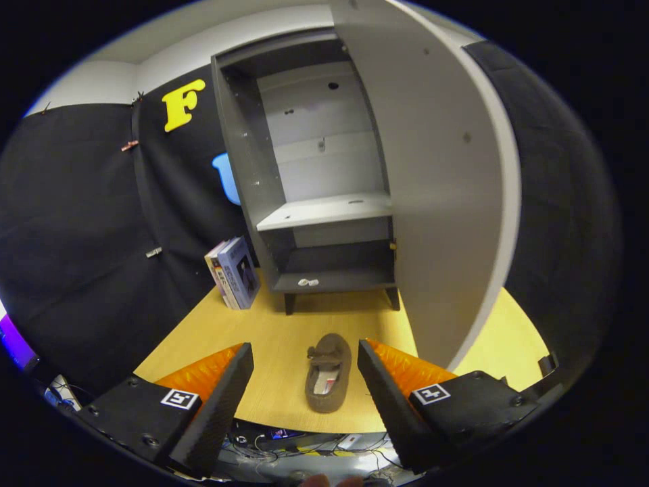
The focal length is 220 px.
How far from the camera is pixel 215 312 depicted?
0.71m

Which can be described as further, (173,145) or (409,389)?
(173,145)

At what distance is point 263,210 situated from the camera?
22.97 inches

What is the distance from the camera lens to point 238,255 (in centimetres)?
69.2

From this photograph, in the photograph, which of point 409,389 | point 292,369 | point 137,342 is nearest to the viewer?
point 409,389

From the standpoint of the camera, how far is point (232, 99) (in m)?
0.42

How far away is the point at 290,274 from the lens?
2.219 feet

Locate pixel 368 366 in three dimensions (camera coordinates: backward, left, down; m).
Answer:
(-0.113, -0.029, 0.085)

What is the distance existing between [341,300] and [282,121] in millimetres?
726

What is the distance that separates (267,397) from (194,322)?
456 mm

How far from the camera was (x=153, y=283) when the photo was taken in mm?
801

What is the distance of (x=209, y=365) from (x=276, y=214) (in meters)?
0.57

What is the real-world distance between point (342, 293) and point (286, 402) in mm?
451

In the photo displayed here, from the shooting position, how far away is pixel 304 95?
598 millimetres

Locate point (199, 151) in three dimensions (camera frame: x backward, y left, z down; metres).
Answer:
(-0.754, 0.518, -0.459)

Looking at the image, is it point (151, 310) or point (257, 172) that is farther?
point (151, 310)

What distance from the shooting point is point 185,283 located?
93.4 centimetres
